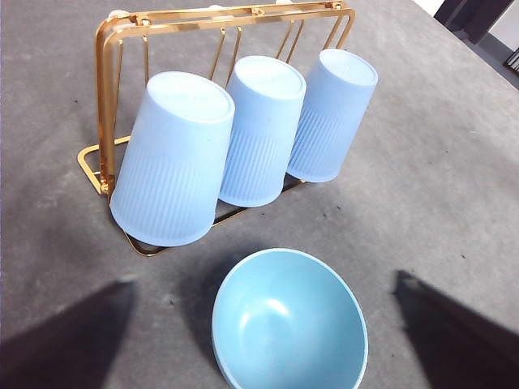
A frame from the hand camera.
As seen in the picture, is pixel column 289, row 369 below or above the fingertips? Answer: below
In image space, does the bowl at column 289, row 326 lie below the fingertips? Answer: yes
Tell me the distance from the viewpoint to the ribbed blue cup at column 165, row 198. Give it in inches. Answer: 10.0
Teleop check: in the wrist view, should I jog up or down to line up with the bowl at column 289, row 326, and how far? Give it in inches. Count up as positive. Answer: -5.6
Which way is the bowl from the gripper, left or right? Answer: right
